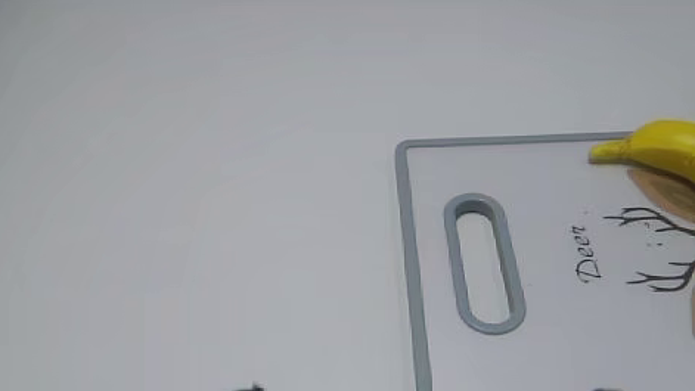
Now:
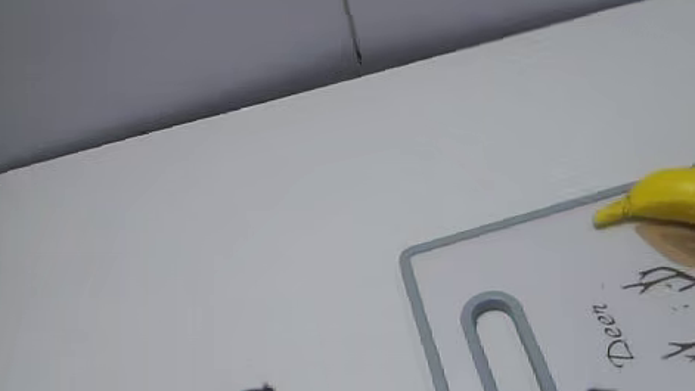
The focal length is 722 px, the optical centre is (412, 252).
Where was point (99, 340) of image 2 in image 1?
[79, 154]
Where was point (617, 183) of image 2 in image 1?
[619, 131]
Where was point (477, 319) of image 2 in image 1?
[459, 217]
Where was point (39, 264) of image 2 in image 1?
[32, 76]
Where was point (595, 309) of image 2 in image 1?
[573, 229]
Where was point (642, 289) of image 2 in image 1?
[621, 223]
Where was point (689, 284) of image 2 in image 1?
[667, 227]
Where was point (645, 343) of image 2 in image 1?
[614, 268]
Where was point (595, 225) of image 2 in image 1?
[590, 159]
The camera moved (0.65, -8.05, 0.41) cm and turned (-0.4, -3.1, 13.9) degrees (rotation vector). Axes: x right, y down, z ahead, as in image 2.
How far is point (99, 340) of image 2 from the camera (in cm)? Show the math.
Match in image 1: (79, 154)
Lens distortion: small
Without the rotation = (79, 154) rotated by (0.4, 3.1, -13.9) degrees = (111, 228)
Disparity in y = 228 − 340 = -112 px
Pixels from centre = 228 − 252 = -24 px
Depth = (focal length × move down − pixels from centre × move ahead) / disparity = (722 × (-8.05) − (-24) × 0.41) / (-112) = (-5812.1 − (-9.84)) / (-112) = -5802.26 / (-112) = 51.8 cm
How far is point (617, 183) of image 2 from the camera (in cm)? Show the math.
Match in image 1: (619, 131)
Lens distortion: small
Without the rotation = (619, 131) rotated by (0.4, 3.1, -13.9) degrees = (625, 72)
Disparity in y = 72 − 183 = -111 px
Pixels from centre = 72 − 252 = -180 px
Depth = (focal length × move down − pixels from centre × move ahead) / disparity = (722 × (-8.05) − (-180) × 0.41) / (-111) = (-5812.1 − (-73.8)) / (-111) = -5738.3 / (-111) = 51.7 cm
